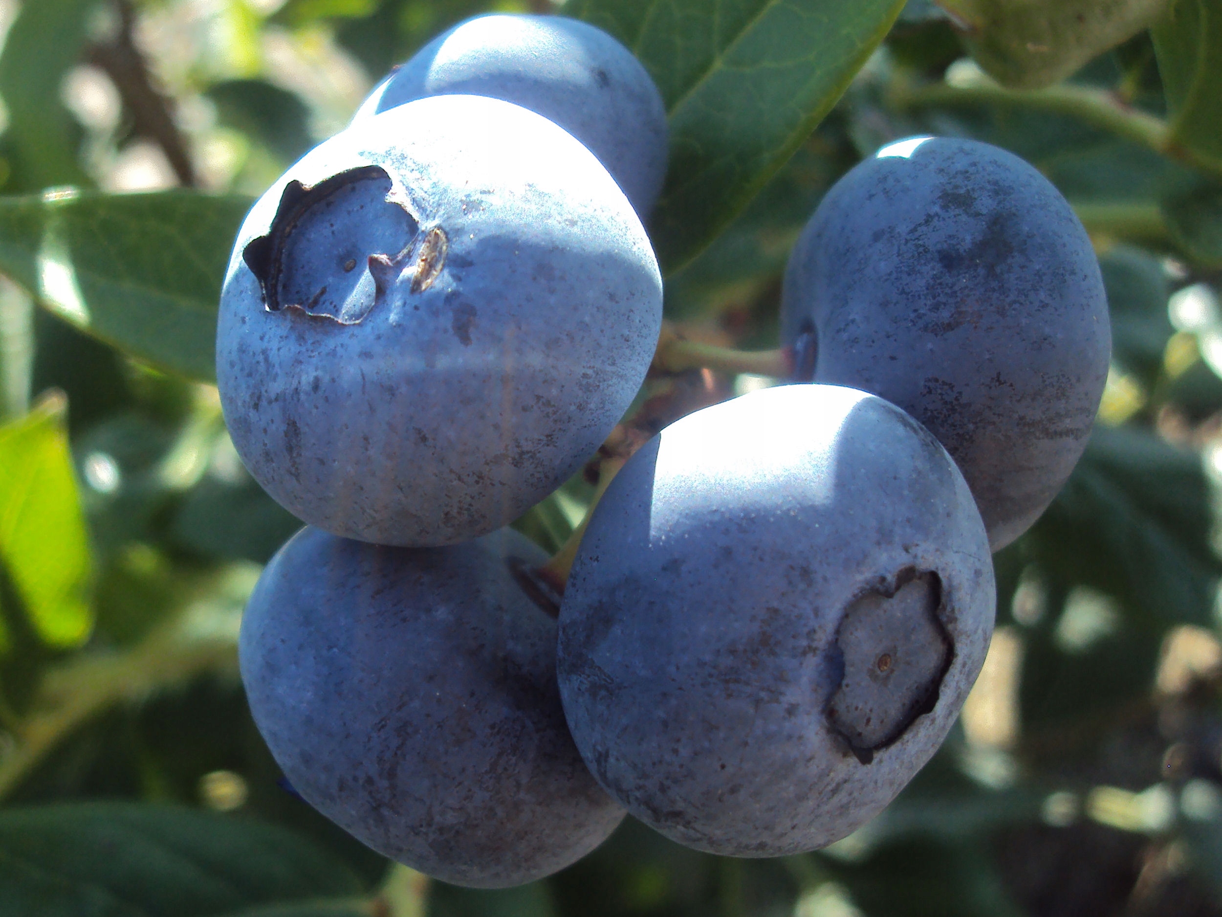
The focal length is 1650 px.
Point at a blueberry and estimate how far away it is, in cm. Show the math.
Location: (774, 620)
Edge pixels: (660, 829), (887, 404)
Size in pixels = √((887 − 660)² + (829 − 404)²) = 482 px
Physical size ≈ 1.7 cm
Depth = focal length × physical size ÷ size in pixels = 1650 × 1.7 ÷ 482 = 5.8 cm
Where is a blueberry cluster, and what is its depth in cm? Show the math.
Location: (711, 524)
Edge pixels: (277, 499), (1084, 432)
Size in pixels = √((1084 − 277)² + (499 − 432)²) = 810 px
Physical size ≈ 2.9 cm
Depth = focal length × physical size ÷ size in pixels = 1650 × 2.9 ÷ 810 = 5.9 cm
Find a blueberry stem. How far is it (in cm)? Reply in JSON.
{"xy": [716, 357], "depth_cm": 7.1}
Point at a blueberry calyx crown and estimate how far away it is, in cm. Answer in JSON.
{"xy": [342, 246], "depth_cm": 5.9}
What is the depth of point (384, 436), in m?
0.056
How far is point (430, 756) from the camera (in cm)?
6.3
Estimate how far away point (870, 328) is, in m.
0.065
